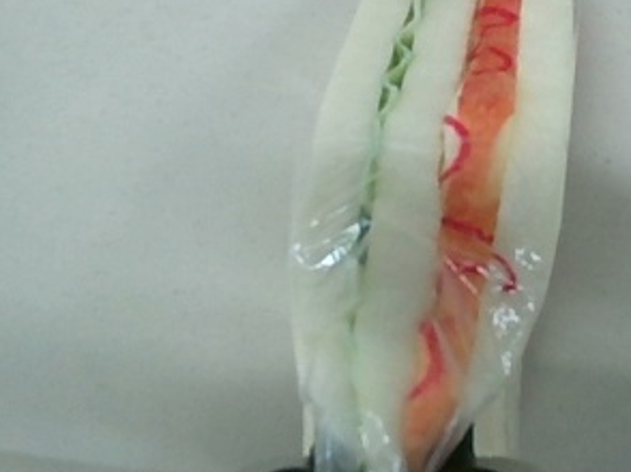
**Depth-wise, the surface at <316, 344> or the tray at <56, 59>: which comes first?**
Between the surface at <316, 344> and the tray at <56, 59>, the lens is nearest to the surface at <316, 344>.

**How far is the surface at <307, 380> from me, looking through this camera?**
The photo places the surface at <307, 380> at a depth of 12.9 cm.

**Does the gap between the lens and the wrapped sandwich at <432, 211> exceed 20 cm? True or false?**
False

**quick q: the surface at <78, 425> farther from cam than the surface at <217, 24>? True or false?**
True

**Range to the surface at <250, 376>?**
The camera sees the surface at <250, 376> at a depth of 24.7 cm.

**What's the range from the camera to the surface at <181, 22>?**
In camera coordinates, the surface at <181, 22> has a depth of 22.4 cm.

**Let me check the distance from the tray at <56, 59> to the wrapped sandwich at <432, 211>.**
The tray at <56, 59> and the wrapped sandwich at <432, 211> are 13.9 cm apart.

